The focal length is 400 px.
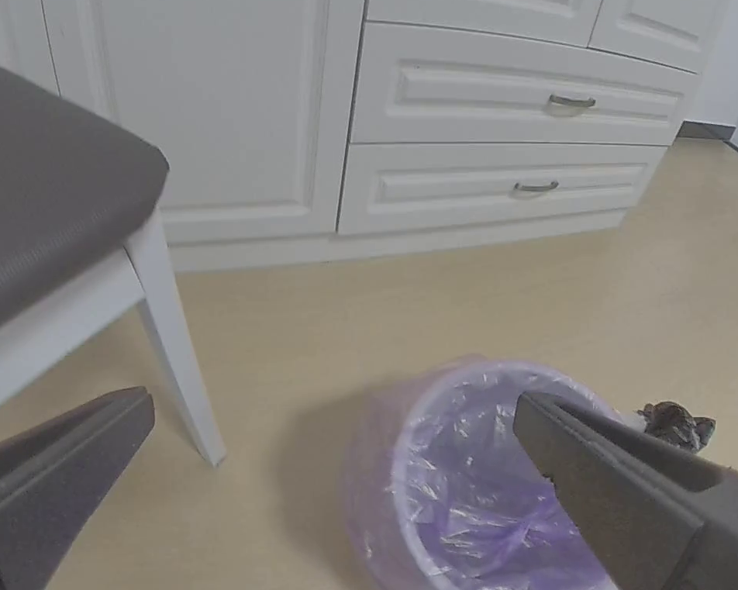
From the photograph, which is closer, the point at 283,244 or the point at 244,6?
the point at 244,6

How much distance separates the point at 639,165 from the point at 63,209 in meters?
1.046

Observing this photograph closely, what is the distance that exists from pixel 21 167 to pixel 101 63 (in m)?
0.324

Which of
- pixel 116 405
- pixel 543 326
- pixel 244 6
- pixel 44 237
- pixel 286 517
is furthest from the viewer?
pixel 543 326

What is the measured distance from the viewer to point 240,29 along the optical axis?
39.2 cm

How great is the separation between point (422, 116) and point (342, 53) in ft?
0.542

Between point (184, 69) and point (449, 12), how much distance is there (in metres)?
0.357

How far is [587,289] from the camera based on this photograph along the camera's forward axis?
82.3 centimetres

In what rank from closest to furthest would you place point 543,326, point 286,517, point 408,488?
point 408,488, point 286,517, point 543,326

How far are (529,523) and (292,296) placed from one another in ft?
1.640

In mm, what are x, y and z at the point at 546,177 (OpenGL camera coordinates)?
(360, 220, -748)

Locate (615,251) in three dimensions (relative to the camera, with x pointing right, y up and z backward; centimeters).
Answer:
(62.0, 8.5, -93.2)

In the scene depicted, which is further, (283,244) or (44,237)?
(283,244)

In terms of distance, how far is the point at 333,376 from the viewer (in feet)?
2.022

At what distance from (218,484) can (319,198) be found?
44.1 centimetres

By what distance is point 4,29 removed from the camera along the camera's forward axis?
289 millimetres

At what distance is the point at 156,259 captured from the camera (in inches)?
9.05

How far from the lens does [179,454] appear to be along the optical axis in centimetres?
49.3

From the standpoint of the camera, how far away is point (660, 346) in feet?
2.430

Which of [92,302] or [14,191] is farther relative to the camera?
[92,302]

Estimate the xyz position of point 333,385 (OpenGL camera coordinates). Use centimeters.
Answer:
(-5.1, -13.6, -60.7)

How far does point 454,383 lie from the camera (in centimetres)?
35.9

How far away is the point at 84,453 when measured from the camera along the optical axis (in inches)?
2.73
